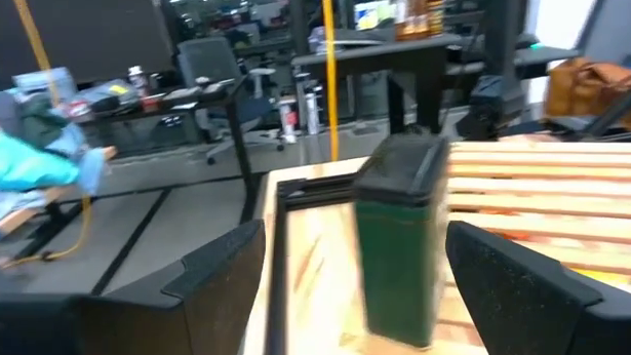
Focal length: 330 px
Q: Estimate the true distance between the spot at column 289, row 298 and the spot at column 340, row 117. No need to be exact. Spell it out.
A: Two hundred ninety-three centimetres
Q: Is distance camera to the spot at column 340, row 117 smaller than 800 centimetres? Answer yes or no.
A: Yes
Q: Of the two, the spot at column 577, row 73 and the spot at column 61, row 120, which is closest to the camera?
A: The spot at column 61, row 120
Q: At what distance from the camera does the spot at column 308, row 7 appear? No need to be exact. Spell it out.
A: Ninety-four centimetres
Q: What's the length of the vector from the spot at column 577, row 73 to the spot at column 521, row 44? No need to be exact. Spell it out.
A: Forty-five centimetres
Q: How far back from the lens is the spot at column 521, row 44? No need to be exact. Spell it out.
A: One hundred two centimetres
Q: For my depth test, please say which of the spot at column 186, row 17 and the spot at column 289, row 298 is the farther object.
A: The spot at column 186, row 17
